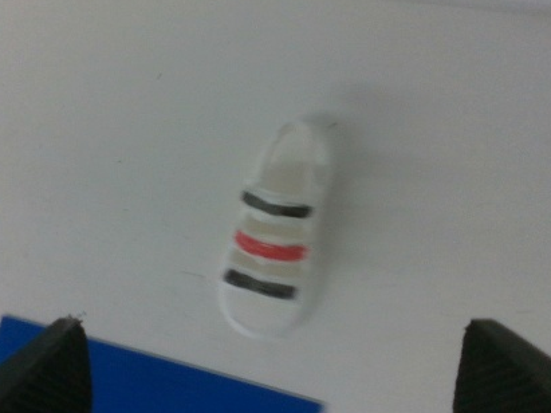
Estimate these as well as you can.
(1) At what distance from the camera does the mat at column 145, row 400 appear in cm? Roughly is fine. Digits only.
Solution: 36
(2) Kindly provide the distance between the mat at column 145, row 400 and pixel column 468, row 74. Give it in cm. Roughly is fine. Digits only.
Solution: 28
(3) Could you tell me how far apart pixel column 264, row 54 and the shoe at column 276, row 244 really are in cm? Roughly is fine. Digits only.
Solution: 14
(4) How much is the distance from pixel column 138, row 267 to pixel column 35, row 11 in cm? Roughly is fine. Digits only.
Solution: 20
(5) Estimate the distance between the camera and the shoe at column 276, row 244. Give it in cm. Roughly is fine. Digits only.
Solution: 34
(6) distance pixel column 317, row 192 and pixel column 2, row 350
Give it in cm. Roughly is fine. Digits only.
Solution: 22
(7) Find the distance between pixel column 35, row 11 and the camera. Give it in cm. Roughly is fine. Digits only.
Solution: 42
